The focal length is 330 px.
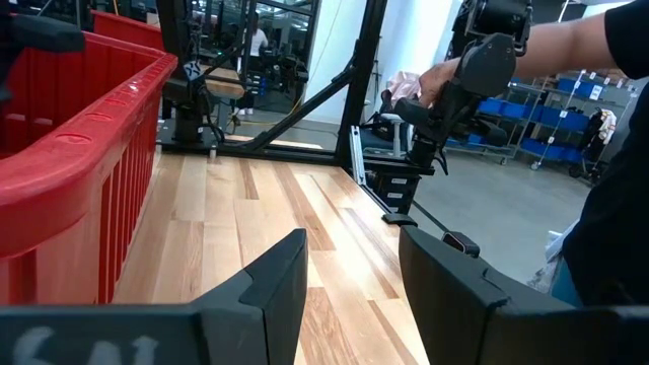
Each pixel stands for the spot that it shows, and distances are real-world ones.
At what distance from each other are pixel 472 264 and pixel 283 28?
157.71 inches

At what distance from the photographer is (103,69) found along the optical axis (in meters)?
0.502

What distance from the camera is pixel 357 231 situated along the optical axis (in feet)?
1.762

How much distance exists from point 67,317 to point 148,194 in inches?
21.17

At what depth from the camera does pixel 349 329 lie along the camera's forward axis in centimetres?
33.6

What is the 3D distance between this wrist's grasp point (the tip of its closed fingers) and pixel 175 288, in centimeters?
29.4

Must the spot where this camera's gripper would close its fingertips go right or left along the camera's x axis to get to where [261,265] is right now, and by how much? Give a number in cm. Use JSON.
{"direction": "left", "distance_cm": 2.5}

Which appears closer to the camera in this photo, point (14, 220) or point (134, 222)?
point (14, 220)

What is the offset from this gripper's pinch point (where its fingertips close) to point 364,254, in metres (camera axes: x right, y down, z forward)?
(0.044, 0.080, 0.364)

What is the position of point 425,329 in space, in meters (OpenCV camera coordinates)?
(0.026, 0.038, 0.086)

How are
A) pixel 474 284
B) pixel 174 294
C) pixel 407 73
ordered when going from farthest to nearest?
pixel 407 73 > pixel 174 294 > pixel 474 284

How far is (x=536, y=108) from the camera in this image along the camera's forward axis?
16.751ft

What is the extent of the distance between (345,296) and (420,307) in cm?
30.9

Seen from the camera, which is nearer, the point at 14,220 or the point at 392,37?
the point at 14,220

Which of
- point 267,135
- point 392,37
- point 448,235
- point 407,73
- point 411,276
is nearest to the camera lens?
point 411,276

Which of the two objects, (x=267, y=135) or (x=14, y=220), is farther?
(x=267, y=135)

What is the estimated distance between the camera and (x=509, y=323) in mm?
53

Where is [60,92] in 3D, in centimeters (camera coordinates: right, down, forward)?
(-41.0, -14.3, 49.8)

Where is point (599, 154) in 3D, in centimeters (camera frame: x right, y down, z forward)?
(410.4, -47.2, 488.8)

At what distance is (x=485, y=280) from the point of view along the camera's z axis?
0.068m

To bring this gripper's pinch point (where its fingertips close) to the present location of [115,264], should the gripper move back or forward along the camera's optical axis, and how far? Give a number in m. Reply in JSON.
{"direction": "forward", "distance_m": 0.173}

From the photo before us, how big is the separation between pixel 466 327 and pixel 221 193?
542 millimetres

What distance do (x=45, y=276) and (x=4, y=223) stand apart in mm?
67

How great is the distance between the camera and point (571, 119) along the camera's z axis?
4.974 meters

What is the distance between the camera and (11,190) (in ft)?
0.229

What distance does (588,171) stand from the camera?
5.083m

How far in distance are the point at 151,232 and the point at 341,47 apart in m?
3.704
